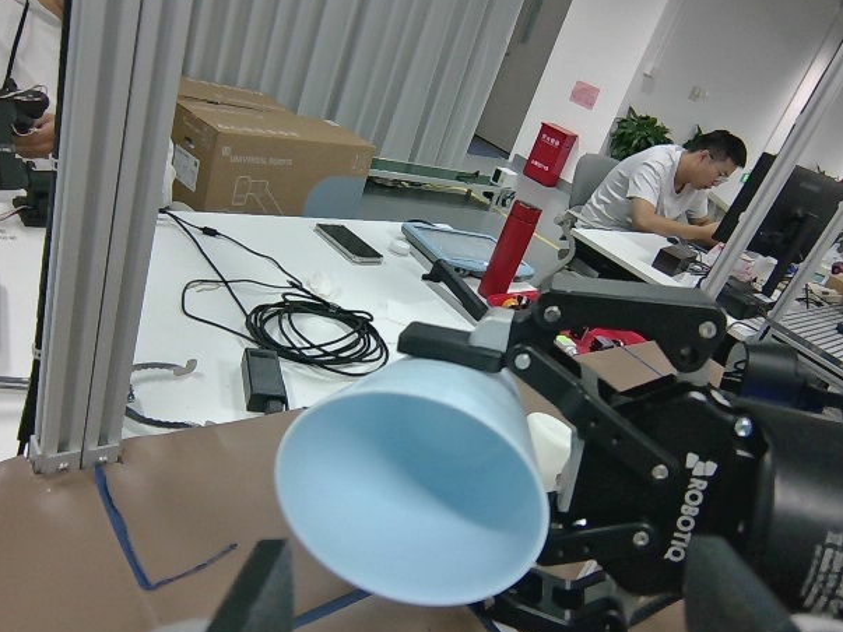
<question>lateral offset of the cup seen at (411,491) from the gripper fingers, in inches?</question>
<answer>1.0 inches to the left</answer>
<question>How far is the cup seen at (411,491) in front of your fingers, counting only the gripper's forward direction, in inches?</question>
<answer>approx. 3.0 inches</answer>
